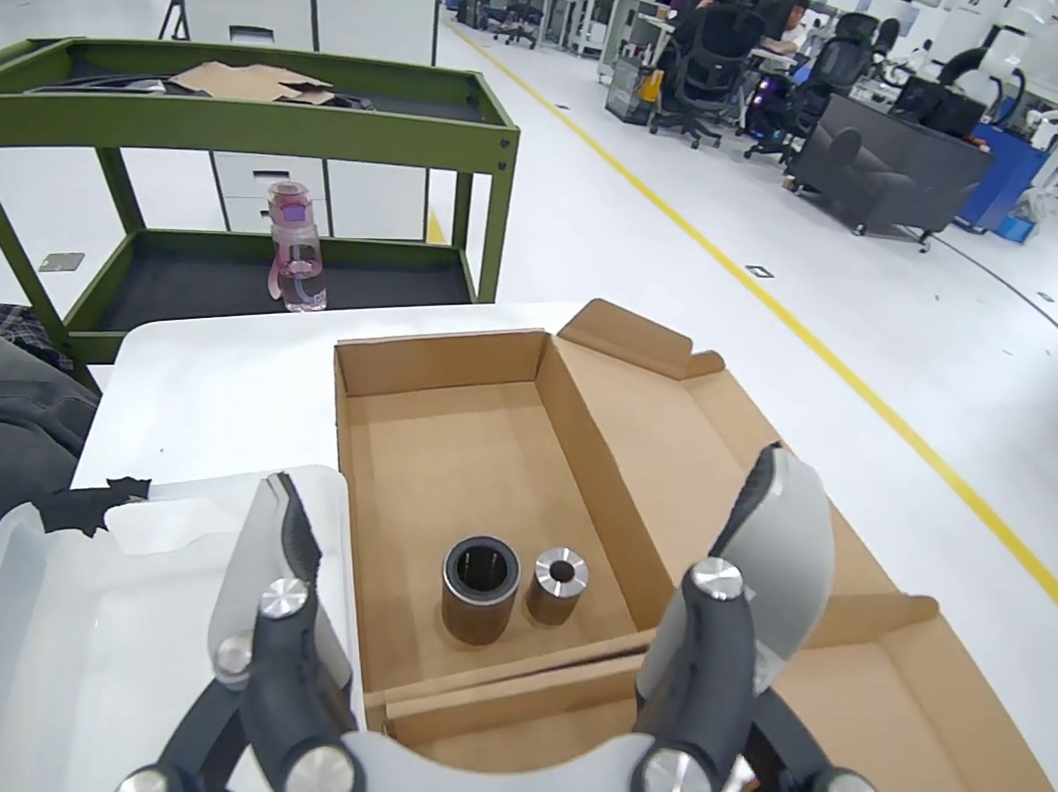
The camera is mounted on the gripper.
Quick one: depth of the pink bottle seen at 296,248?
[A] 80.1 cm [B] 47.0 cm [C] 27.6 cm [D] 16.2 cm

[A] 80.1 cm

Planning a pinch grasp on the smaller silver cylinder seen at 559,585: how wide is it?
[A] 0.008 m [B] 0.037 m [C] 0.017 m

[B] 0.037 m

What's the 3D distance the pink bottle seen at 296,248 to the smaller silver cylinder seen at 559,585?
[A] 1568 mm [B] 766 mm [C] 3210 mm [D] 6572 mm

[B] 766 mm

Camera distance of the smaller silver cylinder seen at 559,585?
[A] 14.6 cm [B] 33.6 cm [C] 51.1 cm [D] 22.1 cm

[B] 33.6 cm

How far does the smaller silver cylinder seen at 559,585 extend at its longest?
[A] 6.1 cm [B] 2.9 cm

[A] 6.1 cm

